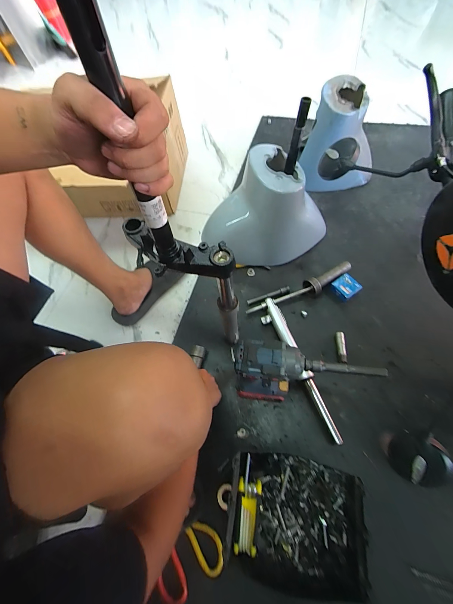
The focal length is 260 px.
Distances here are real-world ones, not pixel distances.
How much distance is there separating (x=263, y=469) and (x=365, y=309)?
1.646 ft

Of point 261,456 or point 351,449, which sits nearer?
point 261,456

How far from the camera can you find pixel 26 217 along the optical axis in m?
0.504

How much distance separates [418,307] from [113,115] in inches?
31.50

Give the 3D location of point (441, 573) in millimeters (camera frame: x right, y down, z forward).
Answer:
(383, 483, 459)

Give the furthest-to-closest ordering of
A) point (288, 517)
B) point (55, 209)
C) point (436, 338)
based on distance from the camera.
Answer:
point (436, 338), point (55, 209), point (288, 517)

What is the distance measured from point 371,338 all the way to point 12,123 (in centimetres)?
78.6

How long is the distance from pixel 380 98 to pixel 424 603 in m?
1.766

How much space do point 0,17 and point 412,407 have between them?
2.732 metres

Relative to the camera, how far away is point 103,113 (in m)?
0.190

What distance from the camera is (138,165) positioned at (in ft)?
0.786

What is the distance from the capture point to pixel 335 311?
2.413ft

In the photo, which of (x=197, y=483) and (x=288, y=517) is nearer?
(x=288, y=517)

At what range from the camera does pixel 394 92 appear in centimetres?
125.1

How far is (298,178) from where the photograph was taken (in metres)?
0.649

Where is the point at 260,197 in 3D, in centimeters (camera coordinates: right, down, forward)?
(9.0, -27.7, 68.8)

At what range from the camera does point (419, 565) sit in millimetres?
470

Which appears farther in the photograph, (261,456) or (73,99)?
(261,456)

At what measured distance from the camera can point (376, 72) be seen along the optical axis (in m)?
1.369

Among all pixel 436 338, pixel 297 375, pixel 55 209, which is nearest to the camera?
pixel 297 375

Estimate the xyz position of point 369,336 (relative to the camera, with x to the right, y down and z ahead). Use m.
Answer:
(0.382, 0.094, 0.692)

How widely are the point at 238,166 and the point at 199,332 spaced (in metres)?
0.730

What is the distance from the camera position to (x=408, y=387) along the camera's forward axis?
2.015 ft
